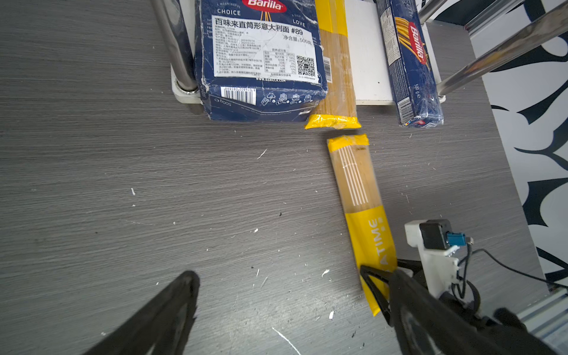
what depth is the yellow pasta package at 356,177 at Approximately 13.2 inches
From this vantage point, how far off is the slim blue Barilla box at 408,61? Approximately 13.7 inches
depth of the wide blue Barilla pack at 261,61 Approximately 8.5 inches
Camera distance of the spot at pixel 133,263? Approximately 10.1 inches
